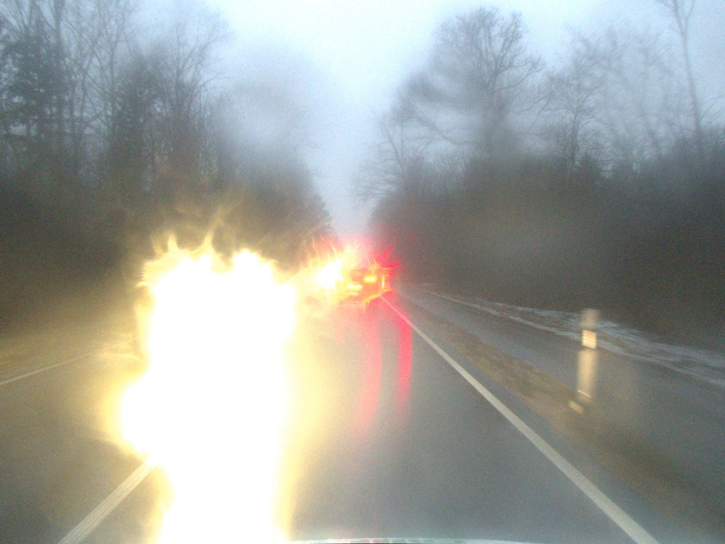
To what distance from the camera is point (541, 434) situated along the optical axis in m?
6.87

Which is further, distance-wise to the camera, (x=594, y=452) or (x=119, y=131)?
(x=119, y=131)

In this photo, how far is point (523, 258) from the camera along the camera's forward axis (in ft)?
142

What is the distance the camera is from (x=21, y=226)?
2225 cm

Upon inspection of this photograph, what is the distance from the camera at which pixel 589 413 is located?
26.7ft

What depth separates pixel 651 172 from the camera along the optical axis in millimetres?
25769

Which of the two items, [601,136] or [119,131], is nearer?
[601,136]

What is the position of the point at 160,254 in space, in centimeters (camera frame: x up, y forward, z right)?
(112, 4779, -1316)

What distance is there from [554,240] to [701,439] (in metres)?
38.8

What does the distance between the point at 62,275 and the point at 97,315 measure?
2.62 metres

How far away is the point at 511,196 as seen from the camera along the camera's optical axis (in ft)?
146

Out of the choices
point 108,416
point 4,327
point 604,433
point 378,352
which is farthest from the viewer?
point 378,352

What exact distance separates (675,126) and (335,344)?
12831mm

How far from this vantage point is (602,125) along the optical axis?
27.1 metres

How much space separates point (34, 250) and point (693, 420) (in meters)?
22.1

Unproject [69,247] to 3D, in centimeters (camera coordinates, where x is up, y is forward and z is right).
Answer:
(81, 2546, -1016)

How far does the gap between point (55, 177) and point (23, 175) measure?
9737 mm

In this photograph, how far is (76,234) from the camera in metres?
39.3

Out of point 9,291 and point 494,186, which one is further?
point 494,186

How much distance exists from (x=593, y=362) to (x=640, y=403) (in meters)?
0.66

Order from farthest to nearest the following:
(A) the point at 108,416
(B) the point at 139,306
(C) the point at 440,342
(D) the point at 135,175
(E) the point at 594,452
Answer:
1. (D) the point at 135,175
2. (B) the point at 139,306
3. (C) the point at 440,342
4. (A) the point at 108,416
5. (E) the point at 594,452

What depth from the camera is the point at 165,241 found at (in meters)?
47.7

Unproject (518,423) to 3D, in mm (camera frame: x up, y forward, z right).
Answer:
(-1498, 7609, 1628)
